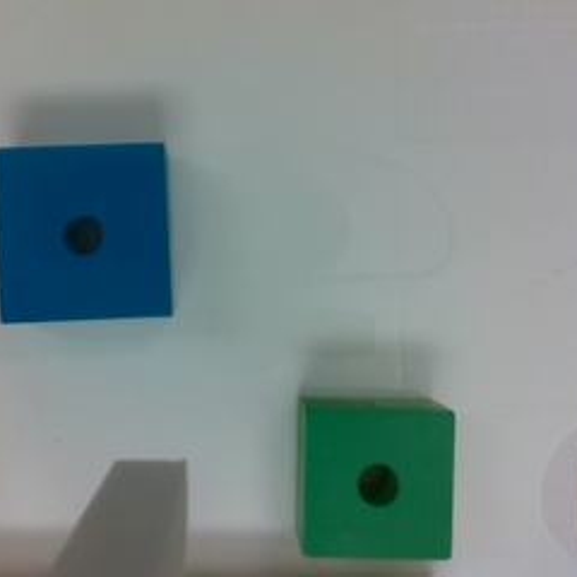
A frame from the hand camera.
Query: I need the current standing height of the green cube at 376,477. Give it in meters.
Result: 0.031m
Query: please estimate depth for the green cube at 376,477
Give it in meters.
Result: 0.315m
